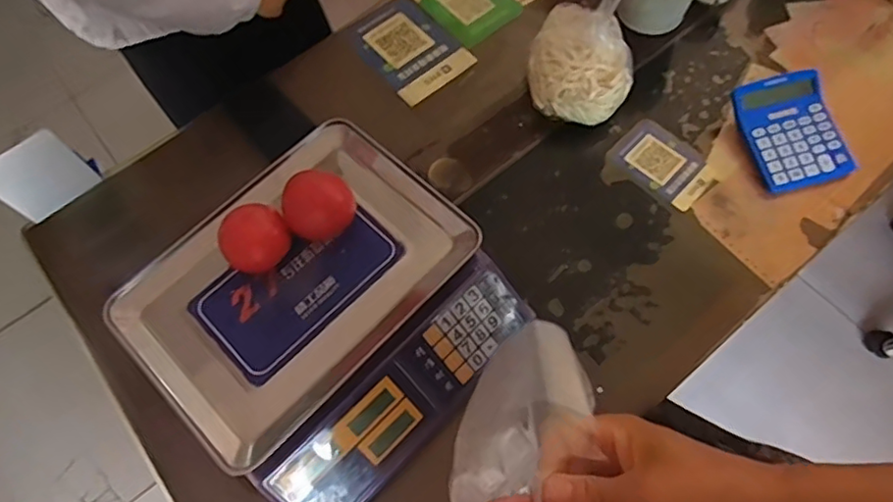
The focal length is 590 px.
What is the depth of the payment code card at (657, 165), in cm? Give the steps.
Edge pixels: (615, 143), (699, 198)
Real span ≈ 13.0 cm
Span in pixels = √((699 - 615)² + (198 - 143)²) = 100 px
Distance = focal length × real span / span in pixels = 590 × 13.0 / 100 = 76.7 cm
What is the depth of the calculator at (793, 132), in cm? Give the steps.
Edge pixels: (768, 77), (815, 186)
Real span ≈ 15.1 cm
Span in pixels = √((815 - 768)² + (186 - 77)²) = 119 px
Distance = focal length × real span / span in pixels = 590 × 15.1 / 119 = 74.9 cm
